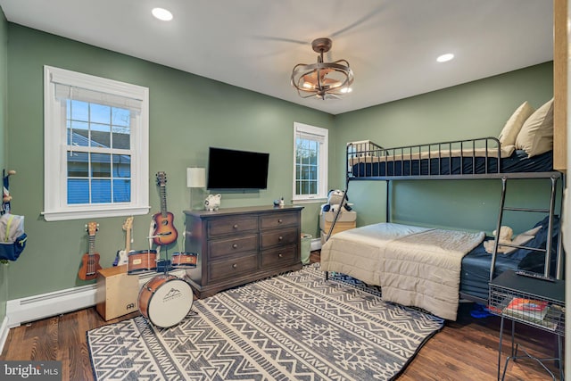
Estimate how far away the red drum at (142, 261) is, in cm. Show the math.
Opposite edges: (127, 261), (157, 261)
Physical span ≈ 26.1 cm
Span in pixels = 157 - 127 = 30 px
Focal length ≈ 270 px
Depth = focal length * physical span / span in pixels = 270 * 26.1 / 30 = 234.9 cm
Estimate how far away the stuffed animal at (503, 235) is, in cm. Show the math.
Opposite edges: (492, 234), (513, 234)
Physical span ≈ 22.1 cm
Span in pixels = 513 - 492 = 21 px
Depth = focal length * physical span / span in pixels = 270 * 22.1 / 21 = 284.1 cm
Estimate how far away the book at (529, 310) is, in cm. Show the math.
Opposite edges: (507, 305), (547, 312)
Physical span ≈ 24.0 cm
Span in pixels = sqrt((547 - 507)^2 + (312 - 305)^2) = 41 px
Depth = focal length * physical span / span in pixels = 270 * 24.0 / 41 = 158.0 cm
